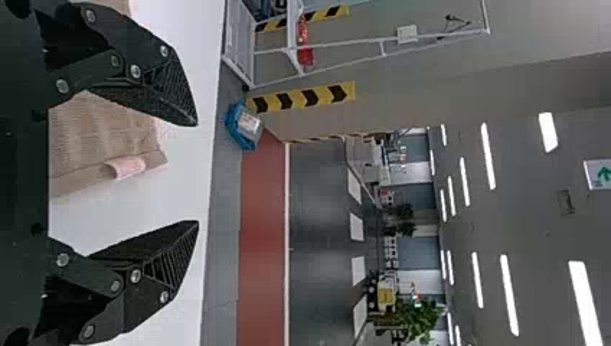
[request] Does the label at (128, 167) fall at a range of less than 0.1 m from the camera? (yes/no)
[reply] No
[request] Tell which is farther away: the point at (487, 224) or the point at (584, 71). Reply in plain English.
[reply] Between the point at (487, 224) and the point at (584, 71), the more distant from the lens is the point at (487, 224).
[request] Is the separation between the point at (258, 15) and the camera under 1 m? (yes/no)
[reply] No
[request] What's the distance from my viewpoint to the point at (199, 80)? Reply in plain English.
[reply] From where the picture was taken, the point at (199, 80) is about 0.40 m away.
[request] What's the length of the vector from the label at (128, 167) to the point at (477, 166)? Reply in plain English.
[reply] As the crow flies, the label at (128, 167) to the point at (477, 166) is 7.47 m.
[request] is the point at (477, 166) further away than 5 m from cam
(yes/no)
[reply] Yes
